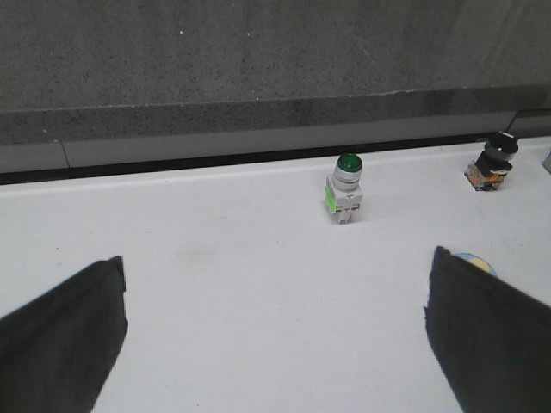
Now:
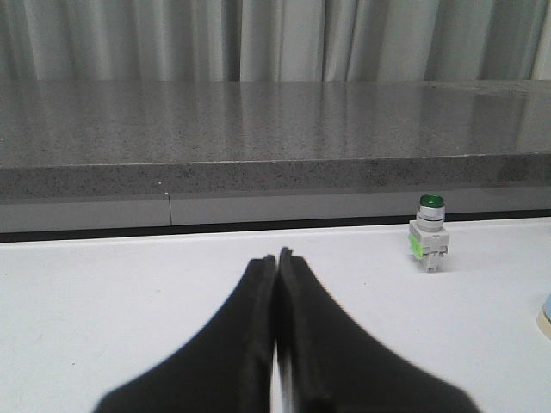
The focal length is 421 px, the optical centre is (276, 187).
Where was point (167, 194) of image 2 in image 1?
[57, 141]
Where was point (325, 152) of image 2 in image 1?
[243, 87]
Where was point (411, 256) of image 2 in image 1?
[326, 205]
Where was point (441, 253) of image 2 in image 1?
[353, 208]
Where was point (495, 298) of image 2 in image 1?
[397, 253]
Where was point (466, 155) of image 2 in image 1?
[394, 91]
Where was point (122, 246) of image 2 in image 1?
[13, 199]
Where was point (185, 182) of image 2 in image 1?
[77, 129]
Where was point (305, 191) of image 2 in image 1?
[221, 130]
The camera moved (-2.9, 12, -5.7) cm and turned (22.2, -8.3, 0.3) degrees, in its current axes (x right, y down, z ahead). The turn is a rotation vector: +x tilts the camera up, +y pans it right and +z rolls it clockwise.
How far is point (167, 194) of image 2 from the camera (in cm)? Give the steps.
Match in image 1: (57, 141)
Lens distortion: small
Corrected for the turn = (57, 141) rotated by (-22.2, 8.3, -0.3) degrees = (124, 306)
Parallax in y = 306 − 194 = 112 px
Pixels from centre = 306 − 187 = 119 px
Depth = (focal length × move down − pixels from centre × move ahead) ÷ parallax = (421 × 12 − 119 × (-5.7)) ÷ 112 = (5052 − (-678.3)) ÷ 112 = 5730.3 ÷ 112 = 51.2 cm
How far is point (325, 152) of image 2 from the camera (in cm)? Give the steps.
Match in image 1: (243, 87)
Lens distortion: small
Corrected for the turn = (243, 87) rotated by (-22.2, 8.3, -0.3) degrees = (305, 253)
Parallax in y = 253 − 152 = 101 px
Pixels from centre = 253 − 187 = 66 px
Depth = (focal length × move down − pixels from centre × move ahead) ÷ parallax = (421 × 12 − 66 × (-5.7)) ÷ 101 = (5052 − (-376.2)) ÷ 101 = 5428.2 ÷ 101 = 53.7 cm
